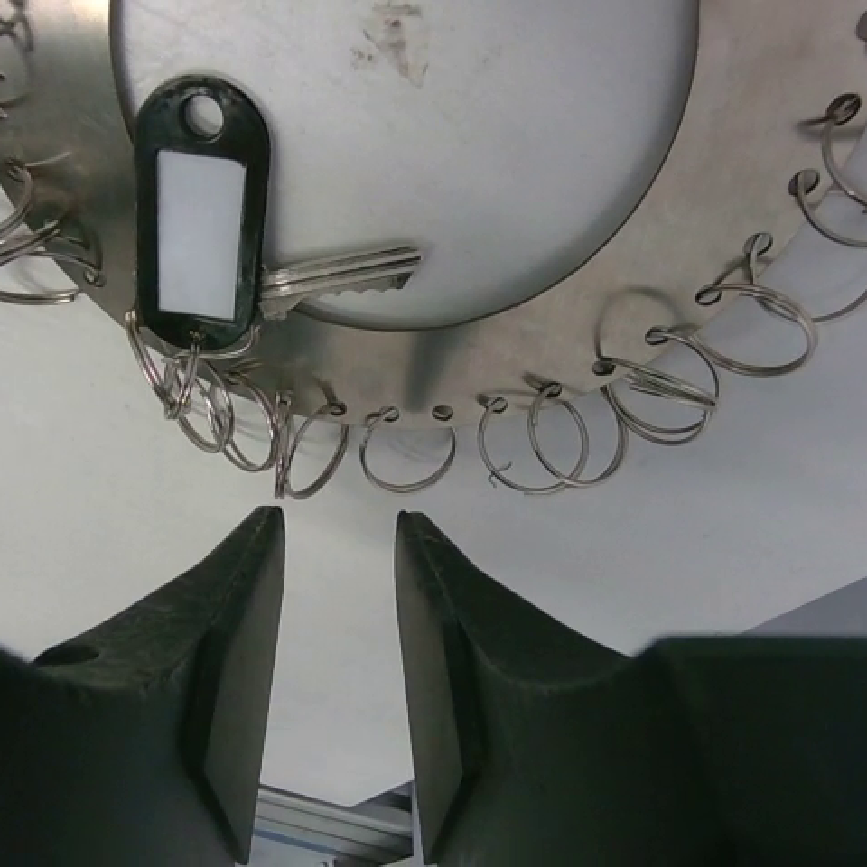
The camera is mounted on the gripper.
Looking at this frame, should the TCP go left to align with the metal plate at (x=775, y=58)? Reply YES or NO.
NO
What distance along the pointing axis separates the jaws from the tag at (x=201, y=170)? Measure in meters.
About 0.026 m, forward only.
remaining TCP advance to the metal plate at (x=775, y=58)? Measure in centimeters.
About 2.1 cm, forward only.
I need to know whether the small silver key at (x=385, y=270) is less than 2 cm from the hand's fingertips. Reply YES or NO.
NO
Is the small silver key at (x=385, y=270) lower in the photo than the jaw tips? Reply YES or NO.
NO.
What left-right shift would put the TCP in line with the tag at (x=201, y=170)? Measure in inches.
Should be 0.9 in to the left.
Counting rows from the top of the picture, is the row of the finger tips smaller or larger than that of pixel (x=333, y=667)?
The row number is smaller for the finger tips.
